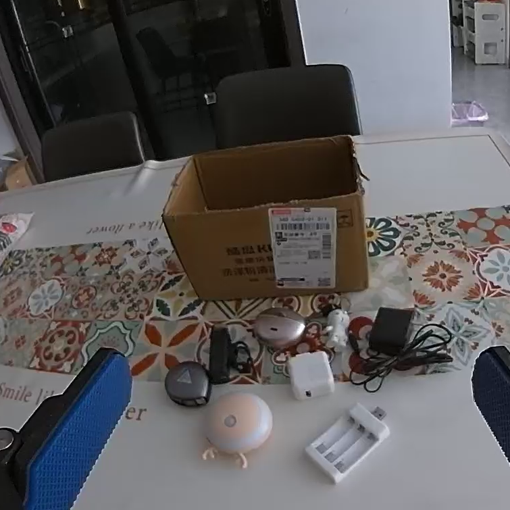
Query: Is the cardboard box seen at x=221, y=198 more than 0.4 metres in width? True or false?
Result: False.
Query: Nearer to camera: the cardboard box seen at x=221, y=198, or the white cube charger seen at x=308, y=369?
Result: Closer: the white cube charger
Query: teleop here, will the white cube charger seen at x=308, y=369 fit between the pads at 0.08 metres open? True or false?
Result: True.
